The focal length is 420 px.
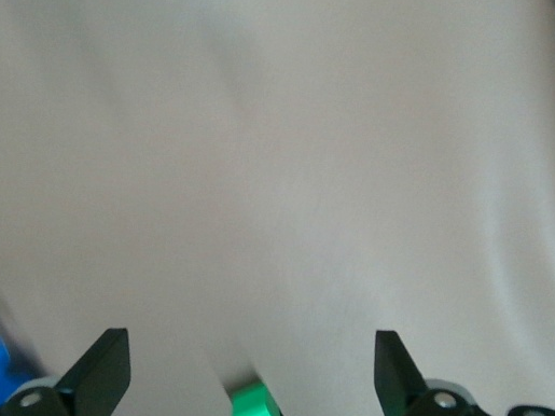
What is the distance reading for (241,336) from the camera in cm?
40.2

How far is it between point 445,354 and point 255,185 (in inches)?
10.29

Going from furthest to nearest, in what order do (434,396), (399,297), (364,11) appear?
(399,297), (364,11), (434,396)

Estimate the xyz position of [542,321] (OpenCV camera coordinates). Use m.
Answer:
(0.273, 0.117, 0.429)

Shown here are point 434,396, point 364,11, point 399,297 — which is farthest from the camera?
point 399,297

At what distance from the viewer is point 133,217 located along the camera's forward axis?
1.219 feet

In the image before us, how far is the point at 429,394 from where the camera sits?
10.9 centimetres

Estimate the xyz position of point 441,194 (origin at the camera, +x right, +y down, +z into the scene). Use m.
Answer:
(0.150, -0.012, 0.382)

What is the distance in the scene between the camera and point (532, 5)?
34.1cm

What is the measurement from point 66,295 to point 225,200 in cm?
17.2

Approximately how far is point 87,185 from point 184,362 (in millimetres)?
188

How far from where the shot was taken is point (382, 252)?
394 millimetres

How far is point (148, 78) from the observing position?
344 mm

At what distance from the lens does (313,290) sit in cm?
39.9

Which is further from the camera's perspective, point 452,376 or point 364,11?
point 452,376

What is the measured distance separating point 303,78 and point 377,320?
0.791 feet

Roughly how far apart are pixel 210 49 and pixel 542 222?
0.348m

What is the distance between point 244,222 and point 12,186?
20.3 centimetres

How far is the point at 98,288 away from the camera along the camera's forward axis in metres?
0.383

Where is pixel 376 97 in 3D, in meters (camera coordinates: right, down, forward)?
(0.085, -0.094, 0.354)

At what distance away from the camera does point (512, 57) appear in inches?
13.79

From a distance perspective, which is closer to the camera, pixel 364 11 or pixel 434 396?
pixel 434 396

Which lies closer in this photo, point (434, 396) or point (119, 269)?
point (434, 396)
